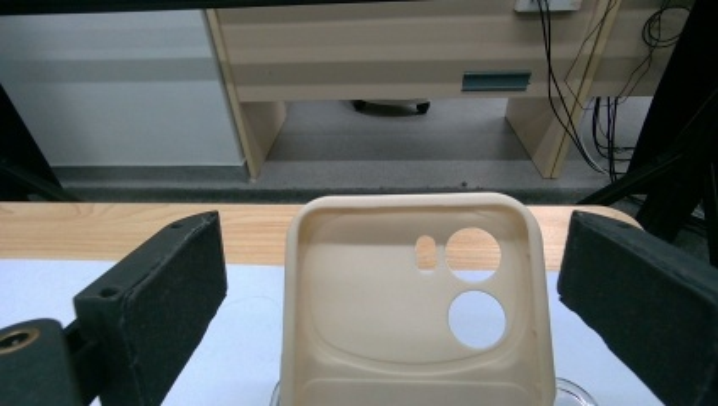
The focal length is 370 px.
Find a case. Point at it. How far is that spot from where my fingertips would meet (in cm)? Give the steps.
Where the fingertips would meet: at (387, 230), depth: about 11.2 cm
Case: at (375, 352), depth: about 12.0 cm
Forward = object depth - fingertip depth = 12.0 - 11.2 = 0.8 cm
Right of the fingertips: about -0.3 cm
Down from the fingertips: about 4.1 cm
Total distance = sqrt(forward^2 + right^2 + down^2) = sqrt(0.8^2 + (-0.3)^2 + 4.1^2) = 4.2 cm
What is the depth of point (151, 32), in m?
1.158
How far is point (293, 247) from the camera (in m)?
0.124
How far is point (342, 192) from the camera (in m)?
1.410
